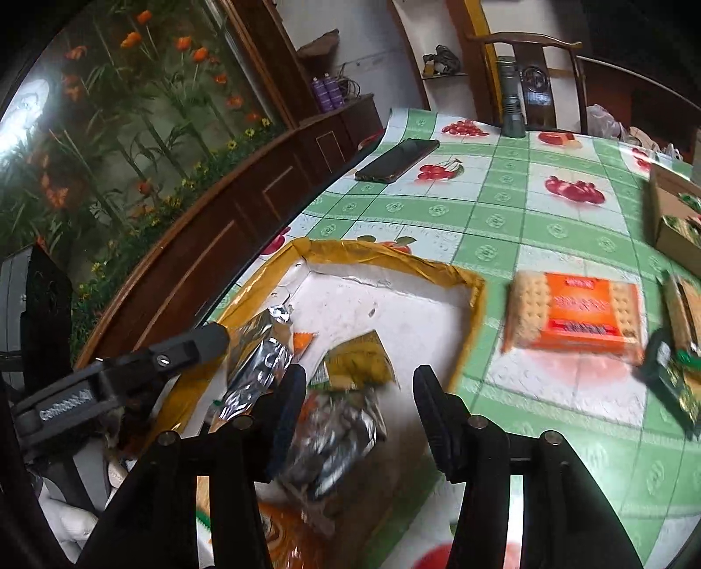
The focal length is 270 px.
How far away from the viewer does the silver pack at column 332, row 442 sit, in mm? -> 140
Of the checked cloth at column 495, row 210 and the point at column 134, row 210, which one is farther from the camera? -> point at column 134, row 210
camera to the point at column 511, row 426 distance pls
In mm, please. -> 133
